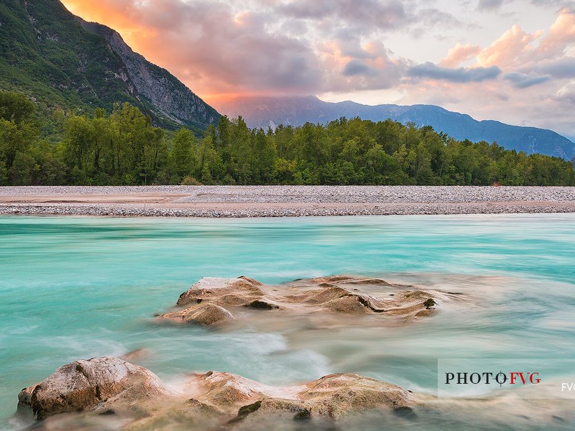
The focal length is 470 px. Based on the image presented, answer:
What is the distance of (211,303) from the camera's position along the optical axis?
22.6 feet

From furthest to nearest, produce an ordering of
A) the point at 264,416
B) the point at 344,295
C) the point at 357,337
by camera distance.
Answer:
the point at 344,295, the point at 357,337, the point at 264,416

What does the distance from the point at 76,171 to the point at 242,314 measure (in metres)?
69.5

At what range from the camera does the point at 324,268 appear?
12.9 meters

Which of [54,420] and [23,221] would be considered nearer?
[54,420]

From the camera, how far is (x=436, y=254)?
15238 mm

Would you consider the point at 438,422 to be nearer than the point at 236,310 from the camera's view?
Yes

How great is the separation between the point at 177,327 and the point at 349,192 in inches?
1548

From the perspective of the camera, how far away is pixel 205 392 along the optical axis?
3.97 metres

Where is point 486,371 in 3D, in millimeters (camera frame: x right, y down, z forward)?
(2164, 1693, 5079)

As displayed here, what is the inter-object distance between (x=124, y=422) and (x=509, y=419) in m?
2.93

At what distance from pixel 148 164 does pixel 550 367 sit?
74.7m

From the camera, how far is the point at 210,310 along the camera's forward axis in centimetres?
653

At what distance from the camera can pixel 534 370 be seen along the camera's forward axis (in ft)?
16.6

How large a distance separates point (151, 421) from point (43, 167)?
234 ft

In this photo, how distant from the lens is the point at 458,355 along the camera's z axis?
5.62 m

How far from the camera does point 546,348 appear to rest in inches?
231

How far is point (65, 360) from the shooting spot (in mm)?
5662

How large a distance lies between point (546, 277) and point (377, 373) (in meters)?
7.83

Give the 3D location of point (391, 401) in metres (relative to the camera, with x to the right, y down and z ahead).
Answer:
(0.82, 1.48, 3.73)

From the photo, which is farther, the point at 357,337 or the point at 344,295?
the point at 344,295

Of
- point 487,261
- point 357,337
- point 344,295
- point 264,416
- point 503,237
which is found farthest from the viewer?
point 503,237

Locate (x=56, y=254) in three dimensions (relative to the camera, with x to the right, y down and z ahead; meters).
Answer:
(-7.47, 1.27, 15.46)
